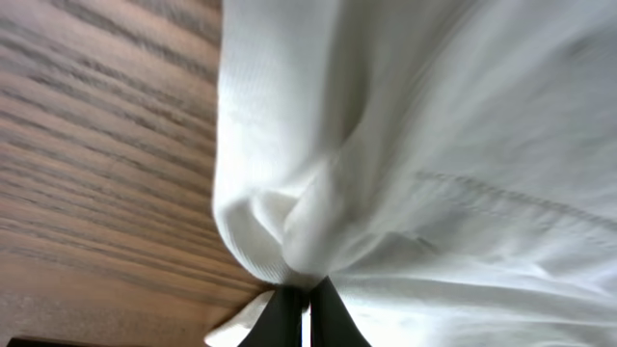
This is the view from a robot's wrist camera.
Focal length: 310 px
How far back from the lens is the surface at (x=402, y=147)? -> 6.5 centimeters
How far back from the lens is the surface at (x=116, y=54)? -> 5.2 centimeters
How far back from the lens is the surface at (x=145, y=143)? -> 6.6 centimeters
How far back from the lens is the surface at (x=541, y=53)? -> 5.1 centimeters
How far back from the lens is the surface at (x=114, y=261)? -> 10.6 centimeters
